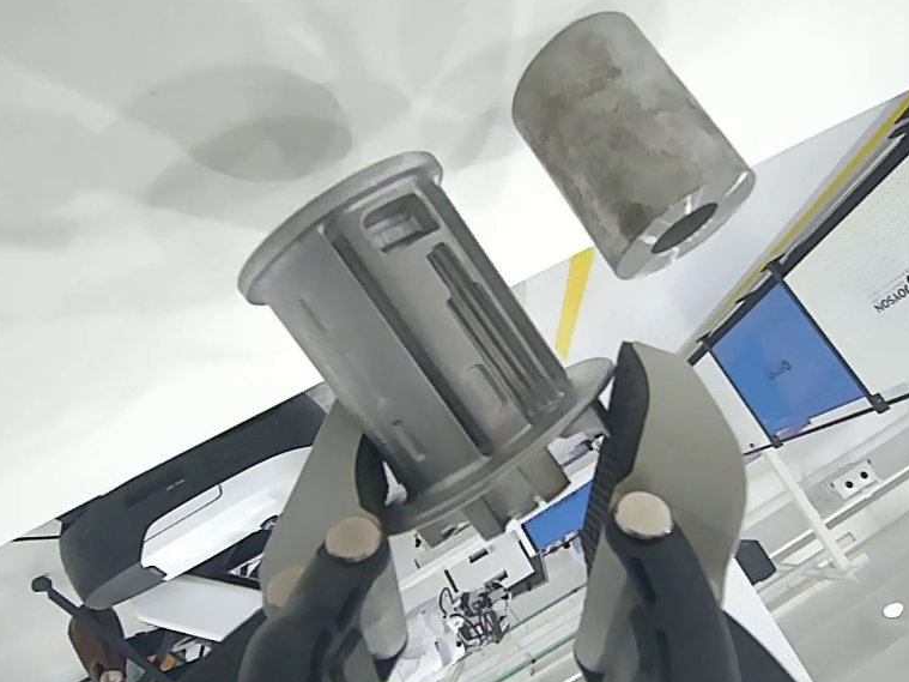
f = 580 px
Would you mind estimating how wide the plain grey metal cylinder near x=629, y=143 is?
It's about 3.9 cm across.
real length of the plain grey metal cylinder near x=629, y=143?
It's 6.1 cm long.
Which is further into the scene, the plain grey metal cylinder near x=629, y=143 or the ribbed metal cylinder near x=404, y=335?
the plain grey metal cylinder
